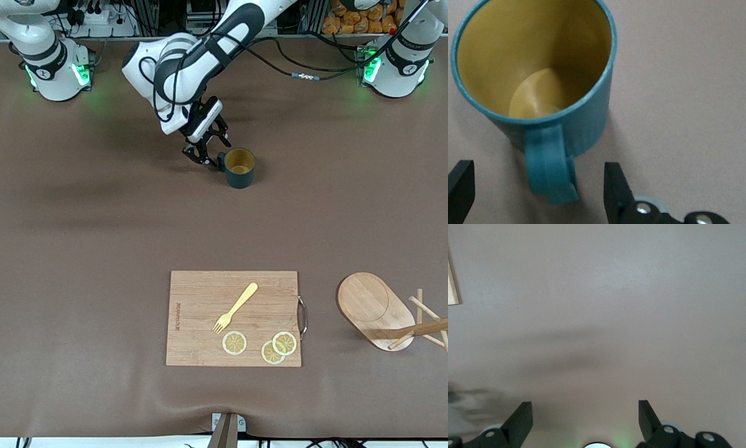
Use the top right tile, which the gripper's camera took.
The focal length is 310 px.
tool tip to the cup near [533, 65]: 9.7 centimetres
